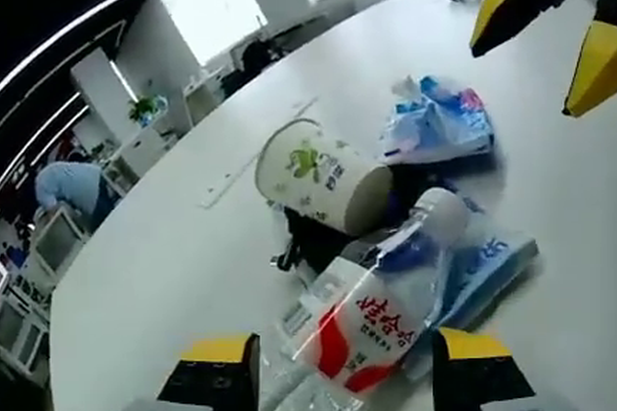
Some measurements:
What's the actual width across the tipped paper cup at (320, 173)? Use centimeters.
Answer: 5.7 cm
How long is the tipped paper cup at (320, 173) please? Use centimeters.
Answer: 9.9 cm
The flat blue packet at (489, 270) or the tipped paper cup at (320, 173): which one is nearer the camera?
Answer: the flat blue packet
Depth estimate for the crumpled blue bag at (436, 123), please. Use centimeters.
Answer: 21.5 cm
